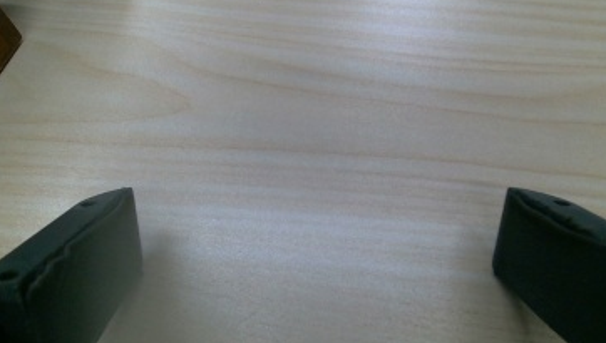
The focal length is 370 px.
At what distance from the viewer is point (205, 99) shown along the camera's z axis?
0.395 ft

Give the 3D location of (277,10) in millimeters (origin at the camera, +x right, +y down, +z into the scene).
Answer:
(-10, -62, 141)

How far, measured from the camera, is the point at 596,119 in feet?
0.41

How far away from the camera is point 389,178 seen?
0.11 metres

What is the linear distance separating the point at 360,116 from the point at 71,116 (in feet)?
0.31

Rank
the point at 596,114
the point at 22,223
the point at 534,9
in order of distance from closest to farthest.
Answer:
the point at 22,223 < the point at 596,114 < the point at 534,9

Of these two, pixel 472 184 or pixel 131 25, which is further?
pixel 131 25

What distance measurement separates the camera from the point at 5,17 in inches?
4.77

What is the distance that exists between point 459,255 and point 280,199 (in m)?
0.05

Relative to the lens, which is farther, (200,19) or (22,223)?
(200,19)

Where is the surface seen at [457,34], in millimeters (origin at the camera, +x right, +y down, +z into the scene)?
(58, -51, 139)

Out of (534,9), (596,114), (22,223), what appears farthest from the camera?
(534,9)

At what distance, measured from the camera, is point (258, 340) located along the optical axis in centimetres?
8.7

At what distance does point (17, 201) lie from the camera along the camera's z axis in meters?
0.10

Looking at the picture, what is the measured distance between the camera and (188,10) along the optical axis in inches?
5.48

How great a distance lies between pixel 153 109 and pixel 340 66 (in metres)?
0.07

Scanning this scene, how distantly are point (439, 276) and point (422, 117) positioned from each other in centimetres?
5.1

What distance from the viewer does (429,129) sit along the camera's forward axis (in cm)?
11.9

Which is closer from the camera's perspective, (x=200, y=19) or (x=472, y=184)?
(x=472, y=184)

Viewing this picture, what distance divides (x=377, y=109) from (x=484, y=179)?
39mm

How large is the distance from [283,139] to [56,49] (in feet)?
0.30

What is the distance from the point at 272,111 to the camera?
0.12m

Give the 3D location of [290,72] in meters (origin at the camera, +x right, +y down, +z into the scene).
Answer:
(-0.005, -0.034, 0.127)
